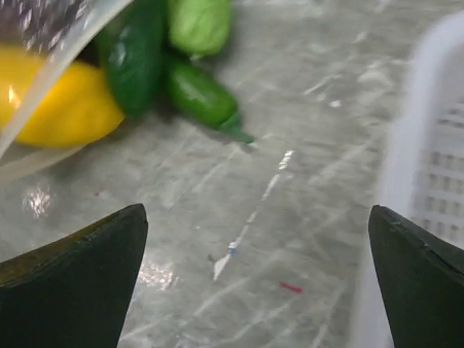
The z-distance from the camera to the basket at column 448, row 65 is 0.195 m.
Relative to the jaws, the side-to-side position of the bag at column 67, row 44 is 0.107 m left.
